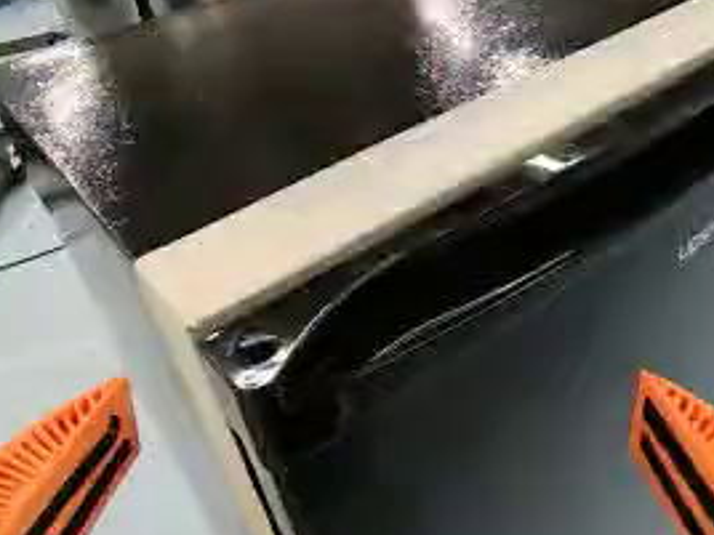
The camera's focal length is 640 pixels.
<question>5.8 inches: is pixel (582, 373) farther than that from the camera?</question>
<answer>yes</answer>
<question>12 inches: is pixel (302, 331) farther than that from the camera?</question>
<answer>no</answer>
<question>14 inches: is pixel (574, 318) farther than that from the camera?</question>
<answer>no</answer>
